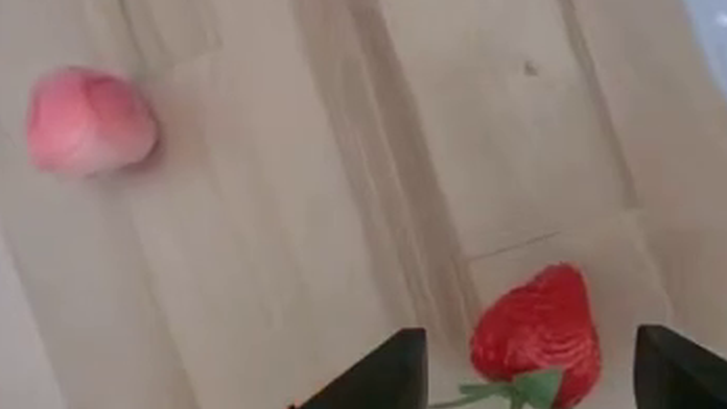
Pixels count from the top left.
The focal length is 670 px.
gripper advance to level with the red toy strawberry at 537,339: 0.037 m
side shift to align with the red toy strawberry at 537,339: right: 0.006 m
